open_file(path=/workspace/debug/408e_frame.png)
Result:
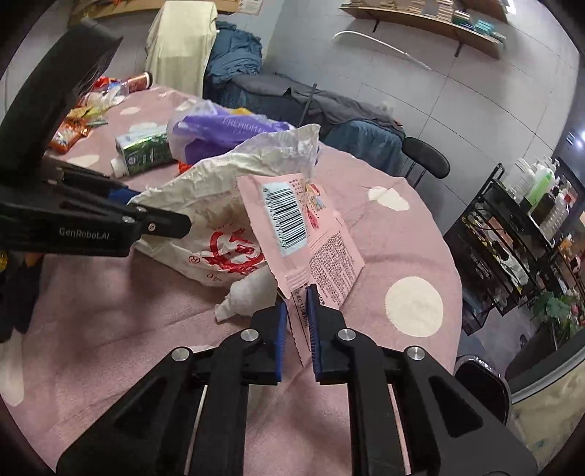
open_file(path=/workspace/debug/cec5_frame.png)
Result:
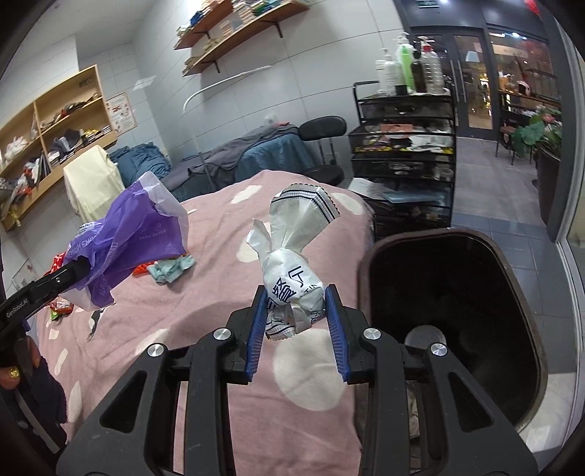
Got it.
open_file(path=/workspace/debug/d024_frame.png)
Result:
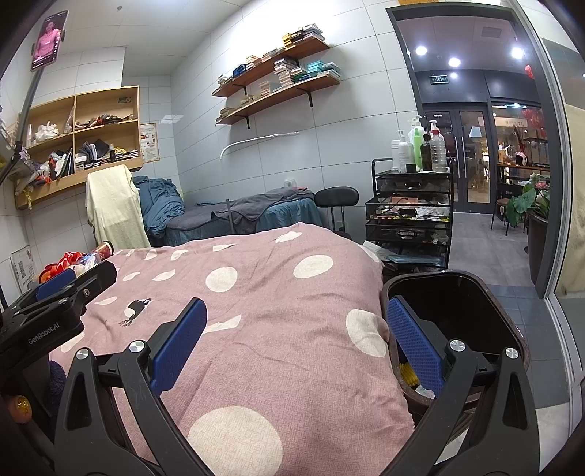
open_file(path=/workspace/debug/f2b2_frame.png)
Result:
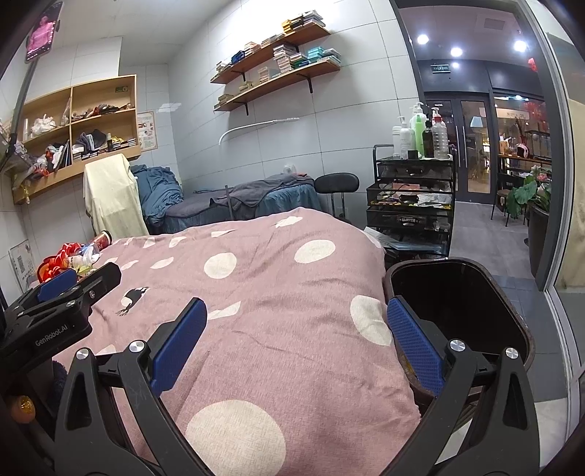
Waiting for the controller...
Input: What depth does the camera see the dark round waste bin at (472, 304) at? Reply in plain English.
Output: Its depth is about 33.2cm.
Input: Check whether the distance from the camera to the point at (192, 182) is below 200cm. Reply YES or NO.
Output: NO
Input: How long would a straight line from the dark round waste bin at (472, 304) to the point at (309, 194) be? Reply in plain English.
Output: That's roughly 118.2cm.
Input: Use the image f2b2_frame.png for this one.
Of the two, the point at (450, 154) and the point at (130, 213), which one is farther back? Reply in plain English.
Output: the point at (130, 213)
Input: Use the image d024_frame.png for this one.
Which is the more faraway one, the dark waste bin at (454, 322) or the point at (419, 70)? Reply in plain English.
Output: The point at (419, 70) is further.
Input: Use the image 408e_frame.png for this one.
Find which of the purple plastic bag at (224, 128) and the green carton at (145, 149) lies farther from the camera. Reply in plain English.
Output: Farther: the green carton
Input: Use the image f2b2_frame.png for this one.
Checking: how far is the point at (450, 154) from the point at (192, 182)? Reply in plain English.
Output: They're about 288.1cm apart.
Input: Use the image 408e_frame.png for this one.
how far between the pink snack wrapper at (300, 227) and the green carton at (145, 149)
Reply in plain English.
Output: 24.3cm or so.
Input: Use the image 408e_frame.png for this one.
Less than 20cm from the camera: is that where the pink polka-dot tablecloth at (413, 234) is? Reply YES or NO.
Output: NO
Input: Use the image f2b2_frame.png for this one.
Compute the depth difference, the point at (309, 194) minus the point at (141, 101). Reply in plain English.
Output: Around -78.6cm, I think.
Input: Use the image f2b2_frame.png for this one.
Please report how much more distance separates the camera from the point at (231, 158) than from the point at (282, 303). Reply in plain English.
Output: Roughly 186.0cm.
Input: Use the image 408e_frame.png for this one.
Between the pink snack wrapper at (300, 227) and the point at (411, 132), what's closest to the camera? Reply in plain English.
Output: Pretty sure it's the pink snack wrapper at (300, 227).
